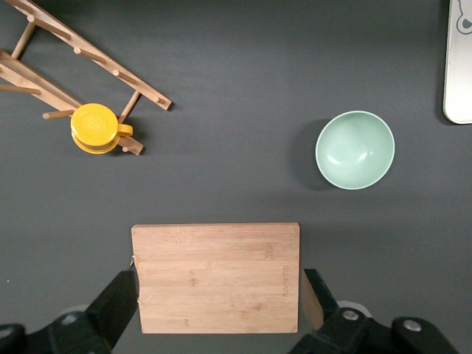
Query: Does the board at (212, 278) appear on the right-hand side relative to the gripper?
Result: No
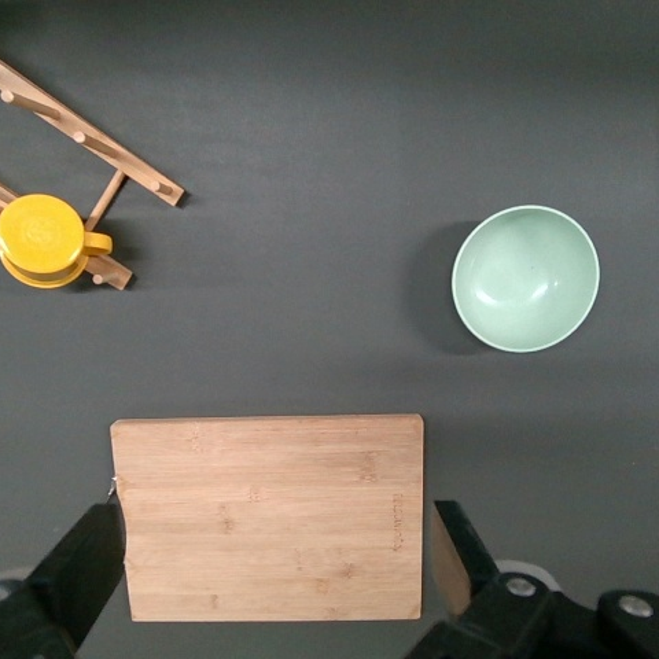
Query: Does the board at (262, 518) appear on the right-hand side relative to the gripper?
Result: No
